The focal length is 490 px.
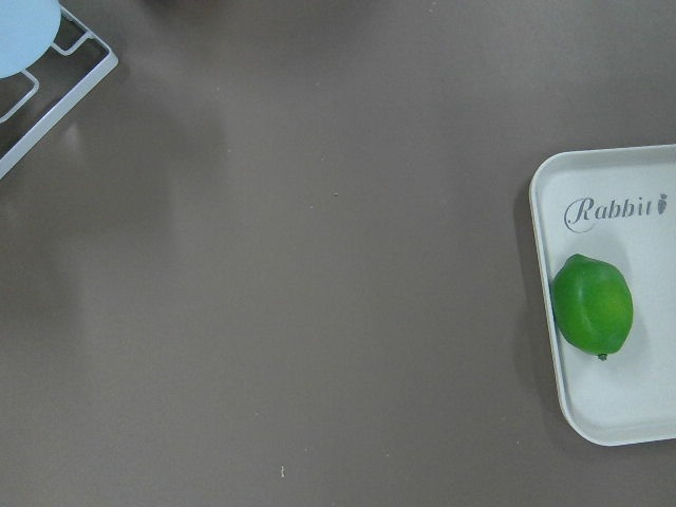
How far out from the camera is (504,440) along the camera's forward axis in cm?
35.7

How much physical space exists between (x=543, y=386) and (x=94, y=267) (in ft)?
1.12

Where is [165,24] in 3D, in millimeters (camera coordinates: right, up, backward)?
(-138, 185, -391)

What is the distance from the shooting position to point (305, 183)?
378mm

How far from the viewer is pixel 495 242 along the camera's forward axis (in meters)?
0.38

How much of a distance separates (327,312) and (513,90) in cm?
23.3

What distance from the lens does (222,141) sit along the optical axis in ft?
1.25

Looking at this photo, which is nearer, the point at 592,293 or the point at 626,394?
the point at 592,293

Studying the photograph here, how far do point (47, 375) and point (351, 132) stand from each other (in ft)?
0.94

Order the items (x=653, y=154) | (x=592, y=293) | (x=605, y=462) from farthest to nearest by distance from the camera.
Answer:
(x=653, y=154), (x=605, y=462), (x=592, y=293)

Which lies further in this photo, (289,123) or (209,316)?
(289,123)

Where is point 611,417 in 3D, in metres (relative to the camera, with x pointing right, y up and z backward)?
(0.201, -0.119, -0.362)

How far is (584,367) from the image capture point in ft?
1.20

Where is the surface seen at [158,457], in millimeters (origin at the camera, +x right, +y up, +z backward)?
(-126, -142, -345)

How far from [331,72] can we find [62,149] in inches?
8.47

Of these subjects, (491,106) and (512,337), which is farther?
(491,106)

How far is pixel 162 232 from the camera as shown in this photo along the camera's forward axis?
1.206 ft

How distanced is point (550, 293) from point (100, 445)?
0.34m

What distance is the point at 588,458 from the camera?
1.175 ft

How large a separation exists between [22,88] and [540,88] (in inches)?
16.05

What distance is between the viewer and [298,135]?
38.3cm

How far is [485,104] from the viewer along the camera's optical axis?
394mm

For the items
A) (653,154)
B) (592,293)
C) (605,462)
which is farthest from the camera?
(653,154)
